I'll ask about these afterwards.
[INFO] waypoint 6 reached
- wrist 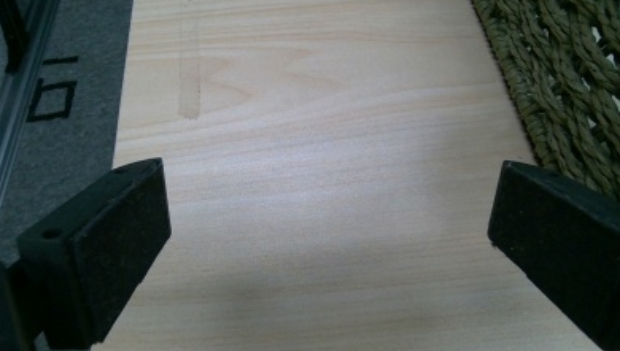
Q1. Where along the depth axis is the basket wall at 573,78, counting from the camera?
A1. about 11.9 centimetres

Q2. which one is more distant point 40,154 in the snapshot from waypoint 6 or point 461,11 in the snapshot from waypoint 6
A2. point 40,154 in the snapshot from waypoint 6

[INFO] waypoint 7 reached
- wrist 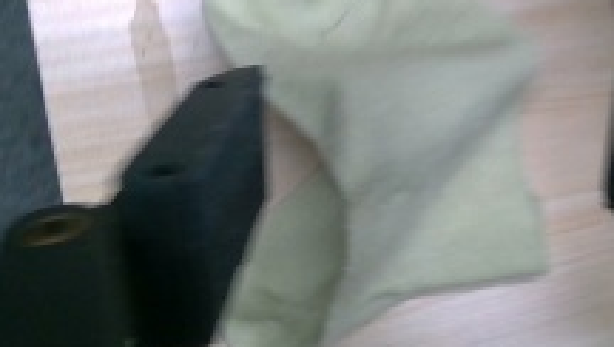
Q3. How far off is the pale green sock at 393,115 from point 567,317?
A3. about 8.4 centimetres

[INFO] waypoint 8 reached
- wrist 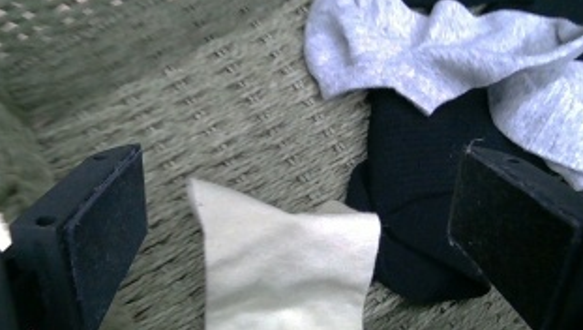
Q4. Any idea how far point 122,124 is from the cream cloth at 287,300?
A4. about 12.1 centimetres

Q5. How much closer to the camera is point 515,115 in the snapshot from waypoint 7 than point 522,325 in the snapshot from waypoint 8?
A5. 3.9 centimetres

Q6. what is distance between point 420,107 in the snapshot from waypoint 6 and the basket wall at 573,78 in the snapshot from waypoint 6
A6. about 5.3 centimetres

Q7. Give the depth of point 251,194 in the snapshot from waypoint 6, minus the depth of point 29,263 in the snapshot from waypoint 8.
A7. 6.7 centimetres

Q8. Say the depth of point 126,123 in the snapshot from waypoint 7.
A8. about 17.9 centimetres

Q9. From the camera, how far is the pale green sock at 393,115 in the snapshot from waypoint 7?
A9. about 16.0 centimetres

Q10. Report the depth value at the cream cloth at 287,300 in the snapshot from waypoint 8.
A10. about 19.1 centimetres

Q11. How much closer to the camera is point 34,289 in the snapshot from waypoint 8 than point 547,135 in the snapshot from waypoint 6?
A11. 6.5 centimetres

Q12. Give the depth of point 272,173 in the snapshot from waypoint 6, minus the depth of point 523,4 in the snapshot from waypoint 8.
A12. -10.0 centimetres

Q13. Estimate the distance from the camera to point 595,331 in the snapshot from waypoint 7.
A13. about 18.2 centimetres

